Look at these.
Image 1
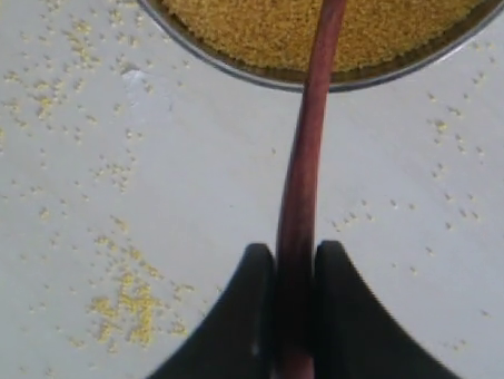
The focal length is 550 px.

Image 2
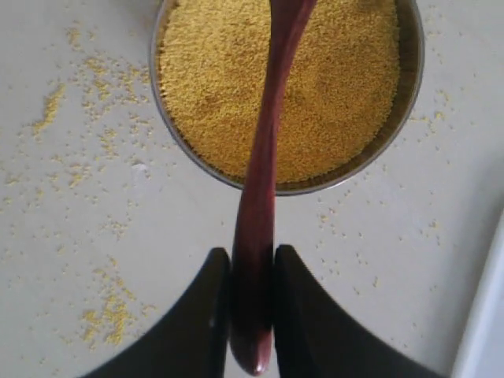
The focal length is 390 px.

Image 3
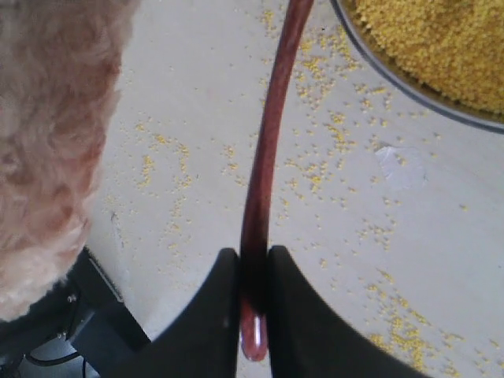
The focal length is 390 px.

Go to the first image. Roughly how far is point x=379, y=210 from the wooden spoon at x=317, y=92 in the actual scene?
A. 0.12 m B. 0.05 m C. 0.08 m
A
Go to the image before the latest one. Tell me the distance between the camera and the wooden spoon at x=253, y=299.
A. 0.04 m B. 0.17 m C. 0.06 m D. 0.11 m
D
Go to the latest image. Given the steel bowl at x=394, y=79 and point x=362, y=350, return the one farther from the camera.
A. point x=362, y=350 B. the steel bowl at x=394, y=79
B
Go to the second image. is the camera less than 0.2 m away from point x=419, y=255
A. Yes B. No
B
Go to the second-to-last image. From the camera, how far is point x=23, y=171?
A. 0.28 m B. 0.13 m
A
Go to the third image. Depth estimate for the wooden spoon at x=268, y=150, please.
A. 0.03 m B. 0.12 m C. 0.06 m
B
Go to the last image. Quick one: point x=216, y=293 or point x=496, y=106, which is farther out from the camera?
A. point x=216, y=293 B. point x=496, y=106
B
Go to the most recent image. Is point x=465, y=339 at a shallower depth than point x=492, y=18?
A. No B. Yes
A
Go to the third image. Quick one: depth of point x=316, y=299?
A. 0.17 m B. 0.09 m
B
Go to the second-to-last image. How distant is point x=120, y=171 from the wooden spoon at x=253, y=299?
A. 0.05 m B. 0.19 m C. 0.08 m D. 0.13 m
B
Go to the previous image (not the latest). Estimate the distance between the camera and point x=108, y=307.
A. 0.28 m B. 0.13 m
A
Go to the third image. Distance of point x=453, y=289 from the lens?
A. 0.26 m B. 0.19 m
B
